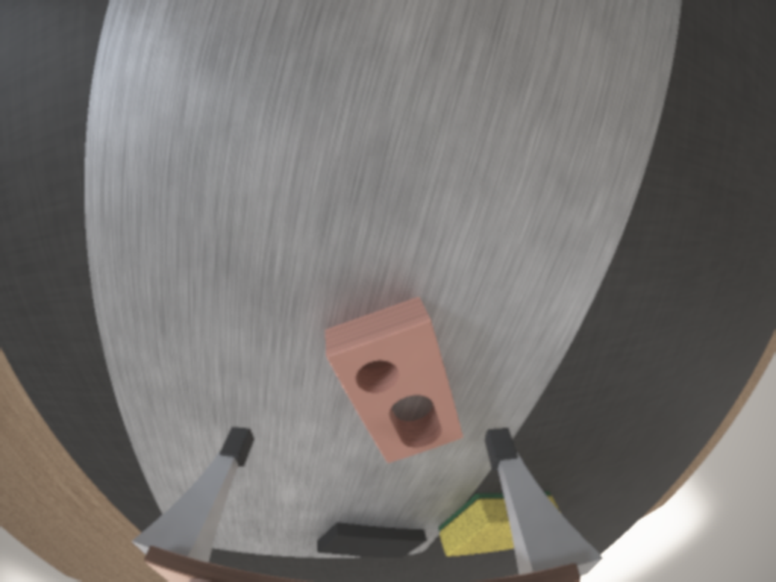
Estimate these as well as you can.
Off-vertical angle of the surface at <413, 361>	90°
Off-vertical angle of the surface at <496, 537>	90°
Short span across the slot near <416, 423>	25 mm
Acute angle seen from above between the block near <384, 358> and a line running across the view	73°
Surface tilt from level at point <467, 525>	90°
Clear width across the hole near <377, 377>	21 mm
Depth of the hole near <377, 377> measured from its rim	19 mm
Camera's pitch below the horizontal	61°
